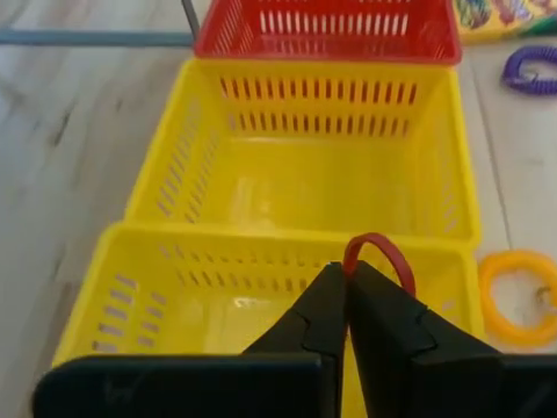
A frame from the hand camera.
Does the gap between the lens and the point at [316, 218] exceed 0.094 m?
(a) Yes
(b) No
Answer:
(a) Yes
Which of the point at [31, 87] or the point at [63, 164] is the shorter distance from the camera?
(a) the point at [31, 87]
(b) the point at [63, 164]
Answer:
(b) the point at [63, 164]
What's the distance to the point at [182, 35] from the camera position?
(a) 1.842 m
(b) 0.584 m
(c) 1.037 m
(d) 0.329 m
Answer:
(d) 0.329 m
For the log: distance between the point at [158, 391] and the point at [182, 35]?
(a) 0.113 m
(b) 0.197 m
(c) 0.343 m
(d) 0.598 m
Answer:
(c) 0.343 m
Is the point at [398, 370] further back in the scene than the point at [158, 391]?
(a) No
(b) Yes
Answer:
(b) Yes
